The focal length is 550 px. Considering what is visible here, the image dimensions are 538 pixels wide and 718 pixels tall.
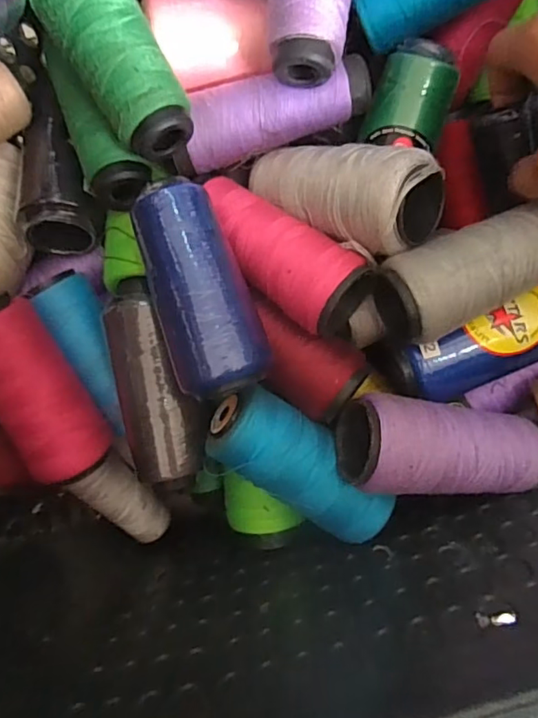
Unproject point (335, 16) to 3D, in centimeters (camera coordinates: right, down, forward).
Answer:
(3.3, -17.0, 27.2)

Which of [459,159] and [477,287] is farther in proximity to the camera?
[459,159]

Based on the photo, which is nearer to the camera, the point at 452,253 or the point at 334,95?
the point at 452,253

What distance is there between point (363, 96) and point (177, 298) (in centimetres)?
15.6

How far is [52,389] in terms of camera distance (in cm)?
30.8

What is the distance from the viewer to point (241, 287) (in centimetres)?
28.8

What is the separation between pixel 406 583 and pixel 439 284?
0.146m

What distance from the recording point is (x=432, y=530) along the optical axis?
313 mm

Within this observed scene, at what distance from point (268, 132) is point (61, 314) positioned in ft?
0.522

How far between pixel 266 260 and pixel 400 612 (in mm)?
182

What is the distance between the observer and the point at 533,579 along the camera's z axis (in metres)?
0.237

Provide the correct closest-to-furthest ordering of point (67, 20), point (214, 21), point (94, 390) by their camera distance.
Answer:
point (67, 20), point (214, 21), point (94, 390)

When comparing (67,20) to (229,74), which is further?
(229,74)

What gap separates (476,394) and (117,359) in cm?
21.6

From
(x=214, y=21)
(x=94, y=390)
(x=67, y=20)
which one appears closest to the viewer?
(x=67, y=20)

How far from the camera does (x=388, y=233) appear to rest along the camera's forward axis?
0.274m

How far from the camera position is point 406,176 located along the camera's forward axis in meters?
0.265

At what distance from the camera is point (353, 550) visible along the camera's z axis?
322 millimetres

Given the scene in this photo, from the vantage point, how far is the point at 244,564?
35.3 cm

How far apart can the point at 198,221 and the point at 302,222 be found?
0.059 meters

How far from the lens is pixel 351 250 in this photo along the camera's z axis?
11.41 inches

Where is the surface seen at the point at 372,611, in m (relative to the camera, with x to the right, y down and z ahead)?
(0.047, 0.115, 0.252)

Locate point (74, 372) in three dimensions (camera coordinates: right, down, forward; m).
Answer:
(-0.116, 0.008, 0.324)
